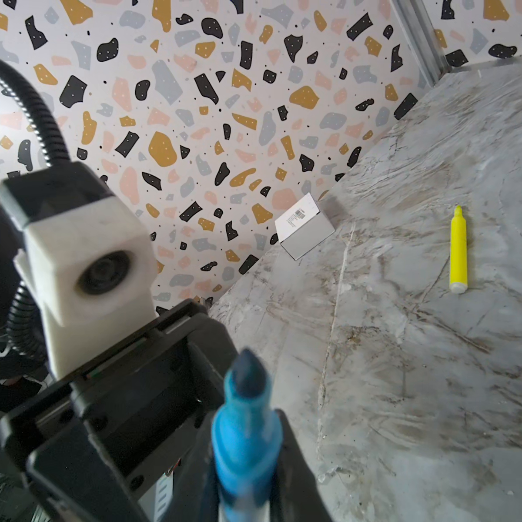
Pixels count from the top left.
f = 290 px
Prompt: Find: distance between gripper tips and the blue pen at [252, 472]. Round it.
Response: about 0.04 meters

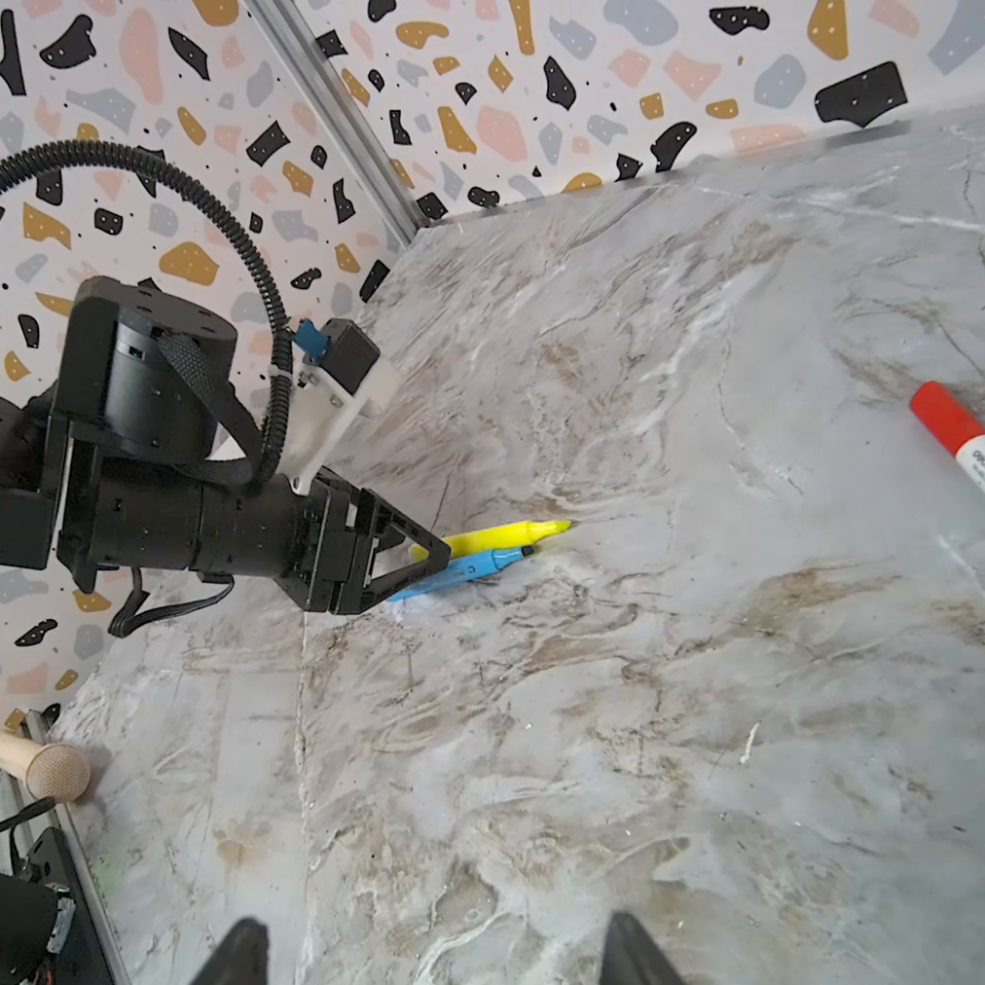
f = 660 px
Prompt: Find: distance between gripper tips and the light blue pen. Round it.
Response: about 0.34 meters

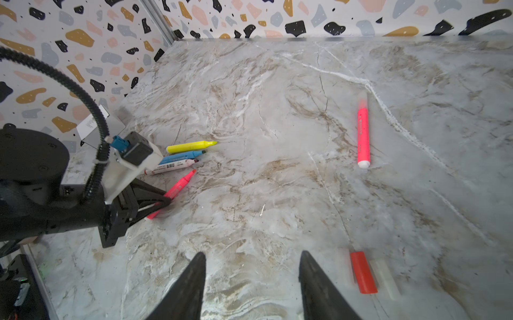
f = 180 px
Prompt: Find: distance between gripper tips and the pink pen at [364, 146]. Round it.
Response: about 0.25 meters

